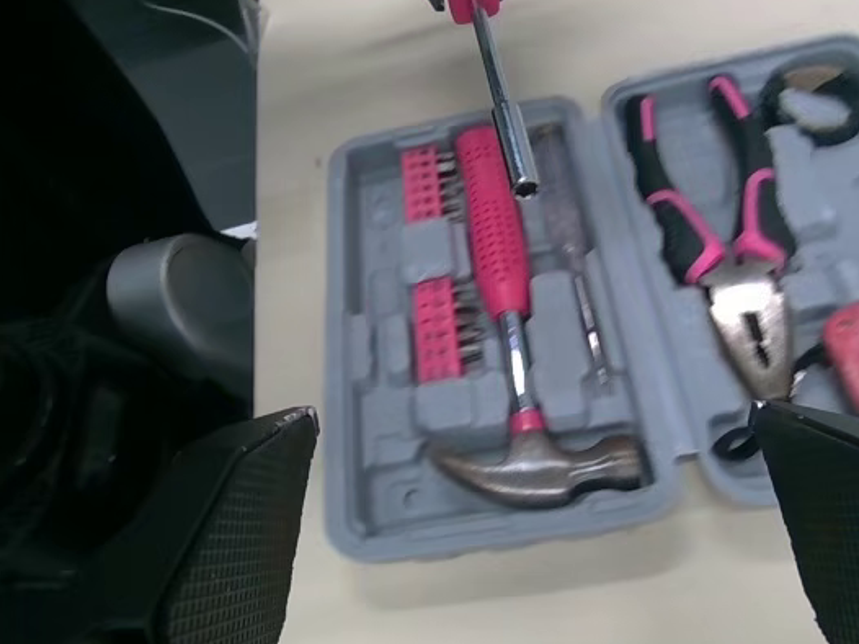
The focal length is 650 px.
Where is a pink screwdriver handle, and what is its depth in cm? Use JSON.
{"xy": [494, 218], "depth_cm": 26.7}
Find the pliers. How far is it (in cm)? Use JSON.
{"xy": [737, 278], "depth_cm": 23.7}
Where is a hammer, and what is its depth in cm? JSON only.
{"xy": [538, 474], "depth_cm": 21.8}
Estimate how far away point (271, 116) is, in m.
0.353
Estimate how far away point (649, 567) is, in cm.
20.7
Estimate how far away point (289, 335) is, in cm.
27.6
